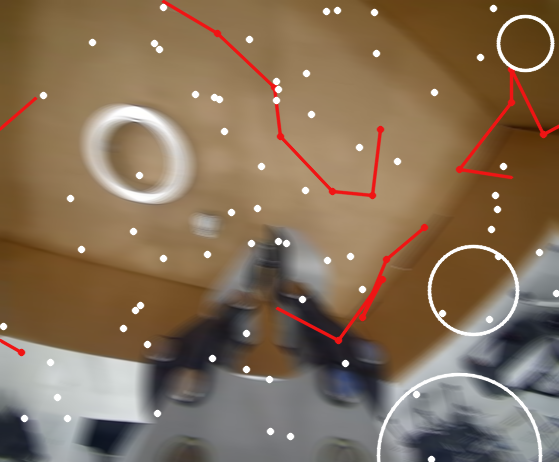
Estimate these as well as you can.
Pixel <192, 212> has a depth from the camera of fourteen centimetres.
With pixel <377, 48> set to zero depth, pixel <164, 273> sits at five centimetres.
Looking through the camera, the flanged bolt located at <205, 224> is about fourteen centimetres away.
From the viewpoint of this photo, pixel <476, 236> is fourteen centimetres away.
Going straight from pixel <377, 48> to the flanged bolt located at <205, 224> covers fifteen centimetres.
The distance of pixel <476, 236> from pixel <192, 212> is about twenty centimetres.
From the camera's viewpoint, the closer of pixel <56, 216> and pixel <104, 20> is pixel <104, 20>.
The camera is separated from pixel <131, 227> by fourteen centimetres.
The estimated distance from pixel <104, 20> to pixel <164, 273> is fifteen centimetres.
